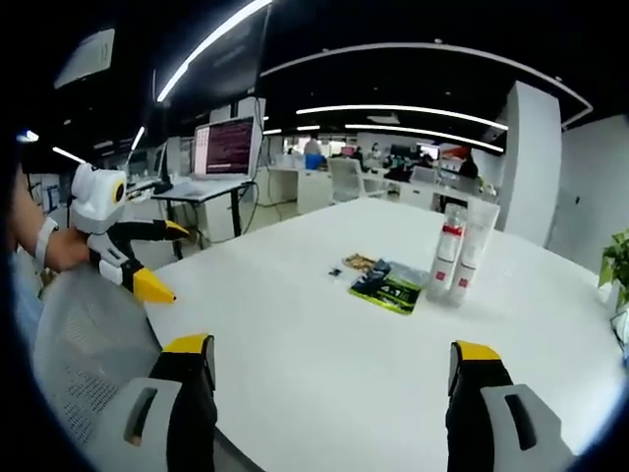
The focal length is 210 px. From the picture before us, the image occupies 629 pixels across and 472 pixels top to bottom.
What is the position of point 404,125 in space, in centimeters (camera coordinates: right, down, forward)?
(206.9, -327.9, 468.5)

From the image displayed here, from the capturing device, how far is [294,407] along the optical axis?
16.1 cm

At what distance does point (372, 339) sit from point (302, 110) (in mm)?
5818

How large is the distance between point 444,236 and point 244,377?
0.36 m

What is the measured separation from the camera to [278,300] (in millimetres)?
321

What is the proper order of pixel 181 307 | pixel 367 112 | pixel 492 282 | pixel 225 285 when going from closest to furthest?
pixel 181 307
pixel 225 285
pixel 492 282
pixel 367 112

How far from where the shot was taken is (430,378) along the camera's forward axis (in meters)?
0.19

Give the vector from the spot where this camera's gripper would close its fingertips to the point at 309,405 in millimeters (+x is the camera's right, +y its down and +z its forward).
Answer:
(-30, 106, 37)

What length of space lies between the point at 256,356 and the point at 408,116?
605.9cm

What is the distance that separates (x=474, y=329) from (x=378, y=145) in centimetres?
561.5

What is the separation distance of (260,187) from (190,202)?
3.28 metres

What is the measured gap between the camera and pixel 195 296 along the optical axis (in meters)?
0.30

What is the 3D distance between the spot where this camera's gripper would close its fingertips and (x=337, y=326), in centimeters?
15.8

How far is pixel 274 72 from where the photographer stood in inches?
111.34

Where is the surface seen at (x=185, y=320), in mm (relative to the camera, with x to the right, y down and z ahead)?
(-217, 112, 247)

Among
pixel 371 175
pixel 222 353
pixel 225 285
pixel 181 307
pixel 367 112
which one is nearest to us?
pixel 222 353

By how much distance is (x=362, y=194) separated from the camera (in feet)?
6.42

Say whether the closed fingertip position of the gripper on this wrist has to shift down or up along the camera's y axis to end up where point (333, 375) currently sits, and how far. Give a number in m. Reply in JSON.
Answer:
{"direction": "down", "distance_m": 0.090}

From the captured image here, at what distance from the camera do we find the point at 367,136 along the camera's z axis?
5034 mm

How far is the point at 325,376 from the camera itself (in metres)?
0.20

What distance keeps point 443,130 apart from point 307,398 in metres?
6.04

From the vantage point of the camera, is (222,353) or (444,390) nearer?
(444,390)

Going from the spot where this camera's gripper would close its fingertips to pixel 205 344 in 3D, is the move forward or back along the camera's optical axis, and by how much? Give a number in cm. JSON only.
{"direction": "back", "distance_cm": 4.2}

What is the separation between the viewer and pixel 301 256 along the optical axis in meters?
0.47

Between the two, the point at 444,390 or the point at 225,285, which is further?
the point at 225,285

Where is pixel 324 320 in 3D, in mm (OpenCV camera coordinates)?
(-5, 106, 287)

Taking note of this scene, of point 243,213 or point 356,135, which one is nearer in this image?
point 243,213
